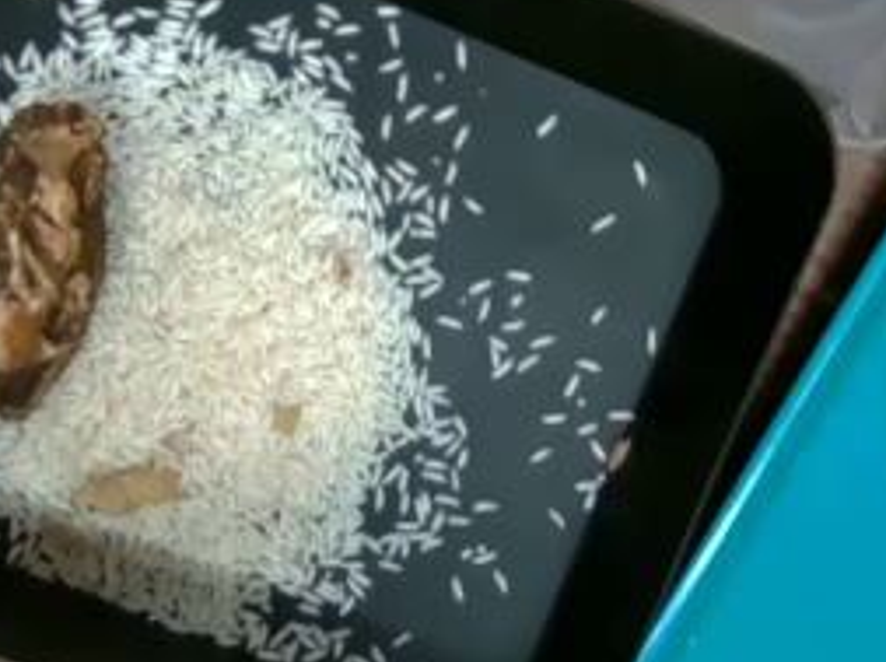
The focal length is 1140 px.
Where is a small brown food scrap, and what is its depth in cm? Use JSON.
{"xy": [43, 225], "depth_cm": 25.6}
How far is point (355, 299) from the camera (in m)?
0.285
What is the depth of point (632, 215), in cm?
28.9
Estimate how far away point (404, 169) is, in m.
0.284
